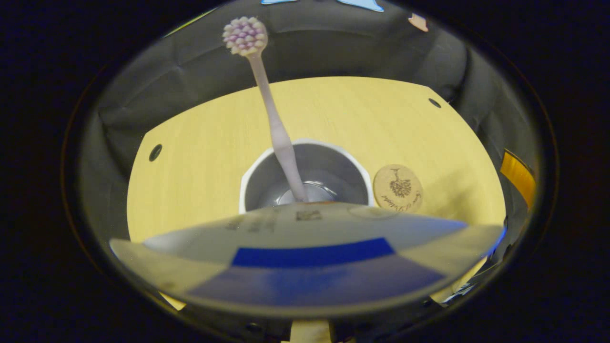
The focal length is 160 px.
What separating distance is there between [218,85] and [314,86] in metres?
0.32

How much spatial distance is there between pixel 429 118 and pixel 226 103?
571mm

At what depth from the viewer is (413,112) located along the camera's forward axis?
307mm

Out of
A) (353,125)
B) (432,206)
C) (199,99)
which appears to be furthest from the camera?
(199,99)

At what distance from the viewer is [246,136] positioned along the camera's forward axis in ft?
0.89

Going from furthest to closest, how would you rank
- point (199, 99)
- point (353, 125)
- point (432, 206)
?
point (199, 99) → point (353, 125) → point (432, 206)

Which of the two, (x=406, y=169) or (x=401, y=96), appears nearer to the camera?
(x=406, y=169)

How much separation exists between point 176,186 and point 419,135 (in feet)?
1.79

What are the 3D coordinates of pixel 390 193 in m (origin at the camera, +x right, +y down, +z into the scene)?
(0.131, 0.032, 0.213)

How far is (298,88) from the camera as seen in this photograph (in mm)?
340

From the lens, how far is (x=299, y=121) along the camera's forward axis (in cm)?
28.4

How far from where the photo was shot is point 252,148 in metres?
0.26

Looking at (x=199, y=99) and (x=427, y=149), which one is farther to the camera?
(x=199, y=99)

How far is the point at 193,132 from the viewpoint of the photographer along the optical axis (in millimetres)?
287

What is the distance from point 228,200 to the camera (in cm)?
21.8

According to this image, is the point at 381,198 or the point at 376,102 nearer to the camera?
the point at 381,198

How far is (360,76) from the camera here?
1.381ft

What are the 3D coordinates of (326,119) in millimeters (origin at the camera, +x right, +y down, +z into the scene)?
(40, -128, 284)

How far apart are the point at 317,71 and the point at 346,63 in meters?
0.11

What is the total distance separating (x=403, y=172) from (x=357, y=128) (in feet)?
0.42

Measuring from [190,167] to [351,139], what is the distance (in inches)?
12.72

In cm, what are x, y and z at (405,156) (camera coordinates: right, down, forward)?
(18.9, -4.3, 24.6)

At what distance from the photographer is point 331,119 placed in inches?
11.18
